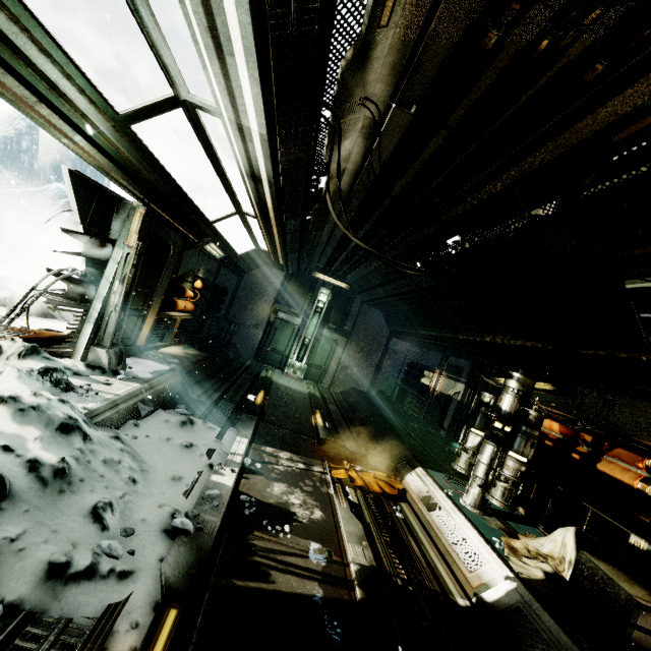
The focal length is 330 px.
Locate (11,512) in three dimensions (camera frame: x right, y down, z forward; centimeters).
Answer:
(-229, 136, 237)

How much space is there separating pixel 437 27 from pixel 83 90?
3023 mm

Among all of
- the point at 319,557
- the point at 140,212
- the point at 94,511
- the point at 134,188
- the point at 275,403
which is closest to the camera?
the point at 94,511

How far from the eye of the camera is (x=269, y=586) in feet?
9.68

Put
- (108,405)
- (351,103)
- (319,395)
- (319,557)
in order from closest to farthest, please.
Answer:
(351,103)
(319,557)
(108,405)
(319,395)

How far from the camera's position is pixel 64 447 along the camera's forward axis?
10.0 feet

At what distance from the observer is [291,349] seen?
14.2m

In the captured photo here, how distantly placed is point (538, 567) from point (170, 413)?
5.77 meters

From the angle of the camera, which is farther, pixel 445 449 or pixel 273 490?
pixel 445 449

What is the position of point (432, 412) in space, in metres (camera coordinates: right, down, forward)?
(3.52, 2.85, 10.68)

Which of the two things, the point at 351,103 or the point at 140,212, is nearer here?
the point at 351,103

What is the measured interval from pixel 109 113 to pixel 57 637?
13.6 feet

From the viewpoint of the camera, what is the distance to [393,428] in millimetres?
9234

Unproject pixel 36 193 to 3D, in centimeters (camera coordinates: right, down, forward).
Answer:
(-1549, -705, 1742)

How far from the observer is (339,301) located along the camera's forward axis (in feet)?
47.2

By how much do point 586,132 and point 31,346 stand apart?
6.74 meters

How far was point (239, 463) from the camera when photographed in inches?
191

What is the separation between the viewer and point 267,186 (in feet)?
16.1

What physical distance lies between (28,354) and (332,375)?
11037 mm

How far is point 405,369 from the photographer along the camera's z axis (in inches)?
572

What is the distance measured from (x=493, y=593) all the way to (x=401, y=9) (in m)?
5.74

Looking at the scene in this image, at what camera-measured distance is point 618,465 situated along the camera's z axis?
16.5 ft
